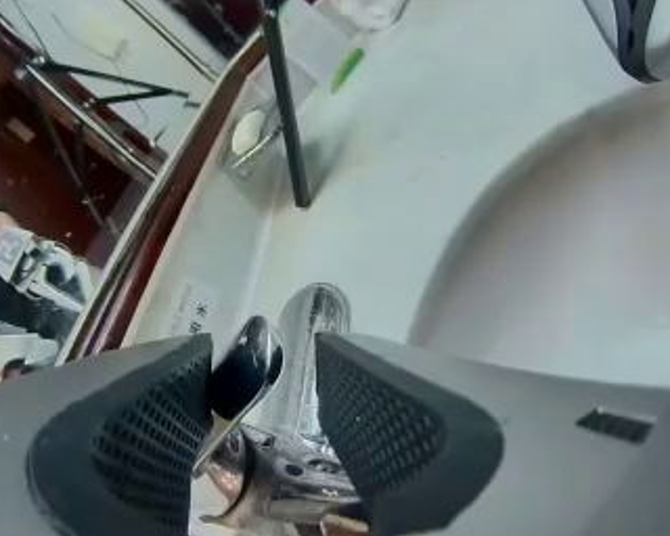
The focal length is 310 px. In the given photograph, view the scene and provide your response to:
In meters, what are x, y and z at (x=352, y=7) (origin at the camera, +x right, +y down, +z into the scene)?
(0.049, -0.419, 0.409)

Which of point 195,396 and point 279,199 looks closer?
point 195,396

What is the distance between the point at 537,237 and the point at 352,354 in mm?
152

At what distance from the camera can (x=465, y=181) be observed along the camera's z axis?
22.7cm

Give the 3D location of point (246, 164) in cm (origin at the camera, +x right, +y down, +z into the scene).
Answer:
(-8.9, -10.3, 29.7)

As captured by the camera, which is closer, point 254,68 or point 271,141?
point 271,141

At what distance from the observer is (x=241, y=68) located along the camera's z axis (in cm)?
38.2

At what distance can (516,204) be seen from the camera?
20.4cm

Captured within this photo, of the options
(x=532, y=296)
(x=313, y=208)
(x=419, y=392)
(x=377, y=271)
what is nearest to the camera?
(x=419, y=392)

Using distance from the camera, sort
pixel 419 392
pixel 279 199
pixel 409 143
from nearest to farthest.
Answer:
pixel 419 392
pixel 409 143
pixel 279 199

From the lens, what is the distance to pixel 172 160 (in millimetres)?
267

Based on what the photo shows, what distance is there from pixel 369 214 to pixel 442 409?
0.21m

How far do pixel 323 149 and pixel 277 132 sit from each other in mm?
91

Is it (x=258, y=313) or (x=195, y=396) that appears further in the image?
(x=258, y=313)

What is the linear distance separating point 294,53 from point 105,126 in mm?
312

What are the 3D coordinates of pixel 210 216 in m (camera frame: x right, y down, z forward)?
(-0.121, -0.047, 0.290)

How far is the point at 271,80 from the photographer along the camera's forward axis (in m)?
0.41

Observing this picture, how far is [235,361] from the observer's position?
0.356 ft

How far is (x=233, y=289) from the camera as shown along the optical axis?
302 millimetres

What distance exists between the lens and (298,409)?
21.9 cm

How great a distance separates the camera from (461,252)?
21.3 cm

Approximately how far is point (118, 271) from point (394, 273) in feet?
0.68

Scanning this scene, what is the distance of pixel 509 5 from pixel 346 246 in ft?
1.07
